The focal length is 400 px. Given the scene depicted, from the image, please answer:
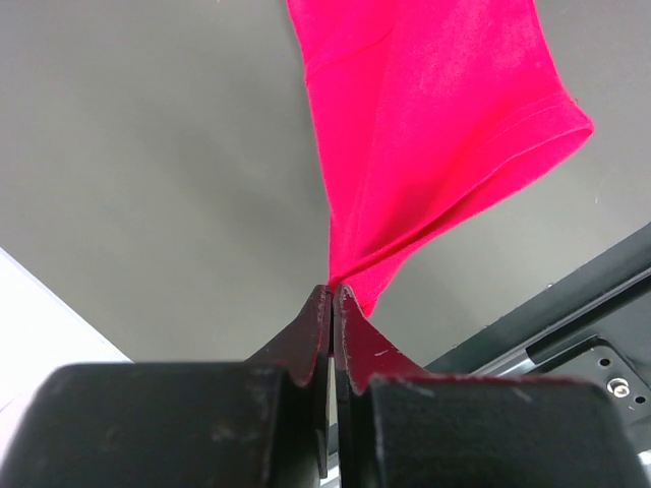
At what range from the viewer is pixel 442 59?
0.721 feet

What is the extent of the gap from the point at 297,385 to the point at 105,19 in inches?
12.59

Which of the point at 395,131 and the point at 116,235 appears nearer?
the point at 395,131

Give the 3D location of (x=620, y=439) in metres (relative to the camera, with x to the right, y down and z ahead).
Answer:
(0.023, 0.015, 0.031)

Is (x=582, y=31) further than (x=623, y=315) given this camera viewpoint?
No

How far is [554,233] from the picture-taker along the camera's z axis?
0.262m

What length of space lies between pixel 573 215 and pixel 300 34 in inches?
8.18

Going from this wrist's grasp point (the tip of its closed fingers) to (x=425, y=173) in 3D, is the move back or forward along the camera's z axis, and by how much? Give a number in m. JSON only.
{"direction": "forward", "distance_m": 0.076}

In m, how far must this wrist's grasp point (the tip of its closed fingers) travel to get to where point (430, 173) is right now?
0.111

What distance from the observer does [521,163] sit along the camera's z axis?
0.213 m

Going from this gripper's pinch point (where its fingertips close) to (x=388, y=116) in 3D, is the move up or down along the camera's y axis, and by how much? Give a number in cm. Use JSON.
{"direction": "up", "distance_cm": 9.5}

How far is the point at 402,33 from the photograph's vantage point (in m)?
0.224

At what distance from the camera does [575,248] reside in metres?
0.263

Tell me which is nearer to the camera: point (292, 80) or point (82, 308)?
point (292, 80)

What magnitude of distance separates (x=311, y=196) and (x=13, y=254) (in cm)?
29.7

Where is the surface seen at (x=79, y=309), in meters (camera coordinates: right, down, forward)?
(-0.240, 0.062, 0.376)

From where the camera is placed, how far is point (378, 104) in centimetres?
24.0

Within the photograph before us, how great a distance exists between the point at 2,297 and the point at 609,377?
560mm

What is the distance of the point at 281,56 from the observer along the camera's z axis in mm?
255

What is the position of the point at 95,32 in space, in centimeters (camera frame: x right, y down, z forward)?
(-16.4, -14.8, 27.3)

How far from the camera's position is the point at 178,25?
0.261 meters

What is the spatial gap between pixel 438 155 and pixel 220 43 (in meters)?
0.161

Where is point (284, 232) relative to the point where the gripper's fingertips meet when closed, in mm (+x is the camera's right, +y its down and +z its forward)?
(-36, -29, 153)

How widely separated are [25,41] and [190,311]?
23.8 cm

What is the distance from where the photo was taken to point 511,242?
271mm

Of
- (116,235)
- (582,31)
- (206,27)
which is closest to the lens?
(582,31)

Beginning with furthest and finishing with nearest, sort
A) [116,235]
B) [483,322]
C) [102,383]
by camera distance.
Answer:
[116,235]
[483,322]
[102,383]
